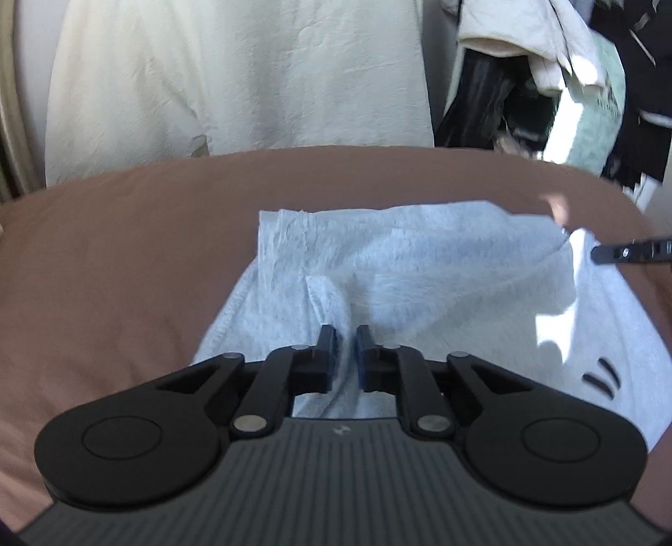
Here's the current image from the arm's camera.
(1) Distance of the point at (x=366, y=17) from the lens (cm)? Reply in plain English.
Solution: 39.8cm.
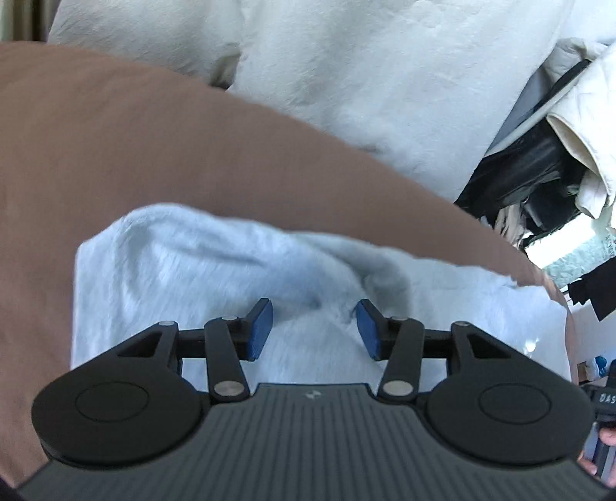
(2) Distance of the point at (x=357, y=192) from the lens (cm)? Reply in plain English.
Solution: 24.8cm.
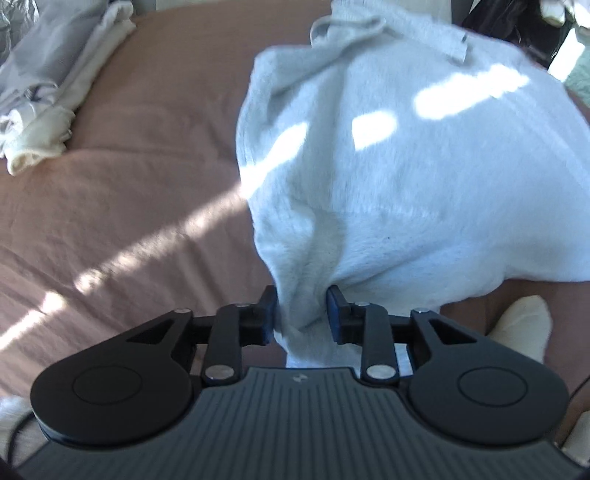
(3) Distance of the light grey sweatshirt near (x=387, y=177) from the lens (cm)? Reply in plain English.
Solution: 17.7cm.
